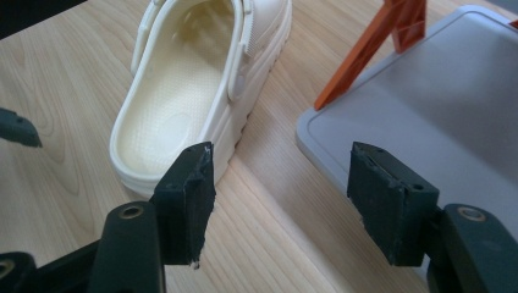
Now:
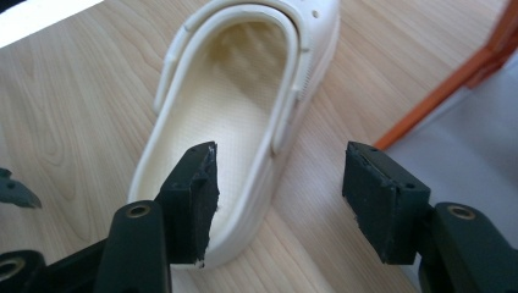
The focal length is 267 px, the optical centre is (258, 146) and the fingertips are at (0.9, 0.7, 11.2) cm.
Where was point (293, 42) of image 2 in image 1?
[238, 5]
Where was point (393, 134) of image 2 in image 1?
[331, 87]
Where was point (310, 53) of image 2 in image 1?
[252, 14]
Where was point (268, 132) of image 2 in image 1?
[223, 81]
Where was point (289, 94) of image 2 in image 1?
[237, 47]
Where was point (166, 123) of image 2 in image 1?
[141, 84]
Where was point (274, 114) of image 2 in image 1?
[226, 67]
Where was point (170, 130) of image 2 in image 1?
[145, 90]
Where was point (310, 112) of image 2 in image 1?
[269, 80]
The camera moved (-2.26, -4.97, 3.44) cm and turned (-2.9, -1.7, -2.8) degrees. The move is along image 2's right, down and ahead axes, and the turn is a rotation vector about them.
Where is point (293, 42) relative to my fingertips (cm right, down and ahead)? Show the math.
Match in image 1: (238, 5)
Lens distortion: small
Corrected for the turn = (238, 5) rotated by (2.9, 1.7, 2.8) degrees = (253, -13)
Parallax in y = -13 − 42 = -55 px
Pixels from centre = -13 − 146 = -159 px
Depth = (focal length × move down − pixels from centre × move ahead) ÷ parallax = (267 × (-4.97) − (-159) × 3.44) ÷ (-55) = (-1326.99 − (-546.96)) ÷ (-55) = -780.03 ÷ (-55) = 14.2 cm
Right of the camera = (x − centre x) × depth ÷ focal length = (293 − 258) × 14.2 ÷ 267 = 1.9 cm
Down from the camera = (y − centre y) × depth ÷ focal length = (42 − 146) × 14.2 ÷ 267 = -5.5 cm
Offset = (right, down, depth) − fingertips = (1.9, -5.5, 14.2) − (0.9, 0.7, 11.2) = (1.0, -6.2, 3.0) cm
Between the fingers? no
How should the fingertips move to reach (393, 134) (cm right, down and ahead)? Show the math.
Match in image 1: (331, 87)
Lens distortion: small
Corrected for the turn = (331, 87) rotated by (2.9, 1.7, 2.8) degrees = (344, 76)
Parallax in y = 76 − 134 = -58 px
Pixels from centre = 76 − 146 = -70 px
Depth = (focal length × move down − pixels from centre × move ahead) ÷ parallax = (267 × (-4.97) − (-70) × 3.44) ÷ (-58) = (-1326.99 − (-240.8)) ÷ (-58) = -1086.19 ÷ (-58) = 18.7 cm
Right of the camera = (x − centre x) × depth ÷ focal length = (393 − 258) × 18.7 ÷ 267 = 9.5 cm
Down from the camera = (y − centre y) × depth ÷ focal length = (134 − 146) × 18.7 ÷ 267 = -0.8 cm
Offset = (right, down, depth) − fingertips = (9.5, -0.8, 18.7) − (0.9, 0.7, 11.2) = (8.6, -1.5, 7.5) cm
Between the fingers? no
